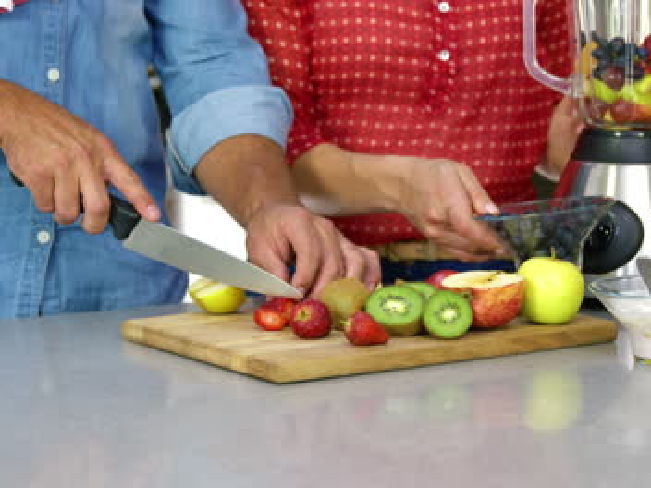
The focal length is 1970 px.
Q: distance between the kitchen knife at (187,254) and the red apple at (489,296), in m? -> 0.31
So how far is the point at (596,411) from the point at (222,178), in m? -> 0.73
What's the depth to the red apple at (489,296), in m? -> 1.99
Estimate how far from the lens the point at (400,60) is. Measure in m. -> 2.47
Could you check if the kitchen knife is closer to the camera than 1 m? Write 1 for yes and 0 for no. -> 0
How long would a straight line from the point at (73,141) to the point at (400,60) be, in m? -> 0.59
